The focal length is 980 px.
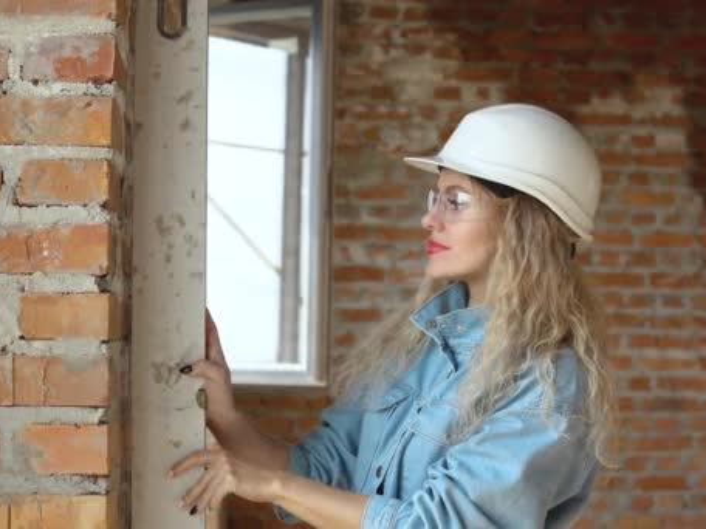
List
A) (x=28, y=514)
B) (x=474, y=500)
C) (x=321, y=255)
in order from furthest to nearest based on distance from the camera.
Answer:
(x=321, y=255)
(x=474, y=500)
(x=28, y=514)

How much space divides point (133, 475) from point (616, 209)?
120 inches

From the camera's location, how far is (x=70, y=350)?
1.12 meters

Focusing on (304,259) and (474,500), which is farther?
(304,259)

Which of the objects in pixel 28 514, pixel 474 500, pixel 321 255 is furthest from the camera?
pixel 321 255

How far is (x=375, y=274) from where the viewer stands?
3.85 m

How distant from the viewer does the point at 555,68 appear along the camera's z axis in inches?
155

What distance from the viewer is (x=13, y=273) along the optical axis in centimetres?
112

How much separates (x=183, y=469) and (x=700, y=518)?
3.30 metres

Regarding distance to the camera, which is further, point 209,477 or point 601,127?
point 601,127

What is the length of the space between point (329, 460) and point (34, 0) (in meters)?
0.96

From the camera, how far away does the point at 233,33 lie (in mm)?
4062

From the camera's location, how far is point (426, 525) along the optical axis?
4.60 feet

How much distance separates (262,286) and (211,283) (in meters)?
0.22

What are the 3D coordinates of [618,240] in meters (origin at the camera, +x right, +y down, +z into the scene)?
(1.08, -0.10, 3.96)

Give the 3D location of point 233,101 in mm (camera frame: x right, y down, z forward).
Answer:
(-503, -684, 4101)

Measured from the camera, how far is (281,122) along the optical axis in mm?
4104

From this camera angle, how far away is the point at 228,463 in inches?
51.6

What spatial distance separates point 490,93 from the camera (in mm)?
3903

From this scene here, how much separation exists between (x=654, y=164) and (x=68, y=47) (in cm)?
325

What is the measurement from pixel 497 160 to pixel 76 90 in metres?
0.75

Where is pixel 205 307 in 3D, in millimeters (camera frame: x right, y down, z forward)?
(-192, 55, 1269)

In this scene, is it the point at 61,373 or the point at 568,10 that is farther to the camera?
the point at 568,10
